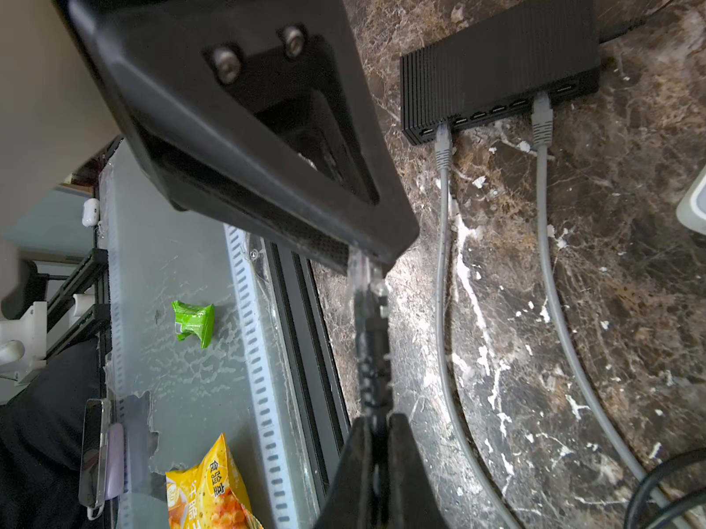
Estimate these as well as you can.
I want to know how far the black ribbed rectangular switch at pixel (498, 60) is from the camera. Tell me briefly.
=> The black ribbed rectangular switch at pixel (498, 60) sits about 0.207 metres away.
Quick one: depth of the surface at (466, 193)? Tell me briefly.
=> 0.238 metres, roughly.
What's the depth to the surface at (112, 455)? Tell me briefly.
=> About 0.532 metres.
Estimate how far the surface at (466, 193) lies from the surface at (235, 68) in the physical scene. Tell me briefly.
=> That's roughly 0.201 metres.
Who's farther from the camera here, the surface at (235, 68) or the surface at (401, 104)? Tell me briefly.
=> That would be the surface at (401, 104).
Quick one: depth of the surface at (223, 267)? Tell me briefly.
=> Depth: 0.421 metres.
What's the distance to the surface at (380, 439) from the camera position? Tell me briefly.
=> About 0.082 metres from the camera.
Let me know the depth of the surface at (268, 35). Tell me briefly.
=> Estimated at 0.084 metres.
